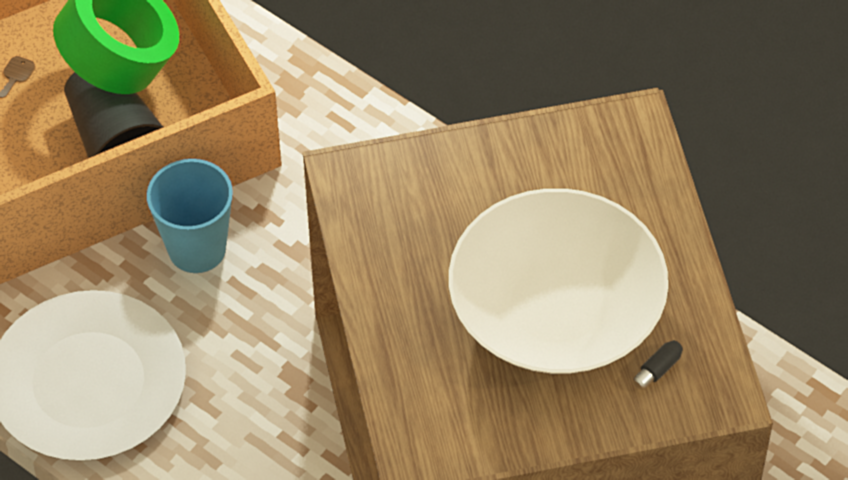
Guess how far the plate at [89, 375] is from the lens. Reply in plain English.

I'd estimate 2.48m.

Which has the lower depth value, the bowl at [558, 280] or the spot at [194, 36]? Reply in plain English.

Pretty sure it's the bowl at [558, 280].

What is the depth value of the key at [17, 73]? Reply in plain English.

2.67m or so.

please estimate depth for the spot at [339, 372]
Reply in plain English.

Around 2.48m.

What is the distance between the camera and the spot at [27, 20]? Reply in plain English.

The depth is 2.72m.

What's the length of the vector from the bowl at [558, 280] to the plate at [89, 375]? Reply in plain English.

I get 0.50m.

Work out how far the spot at [66, 65] is from the camera's viewpoint. Reply in plain English.

Depth: 2.68m.

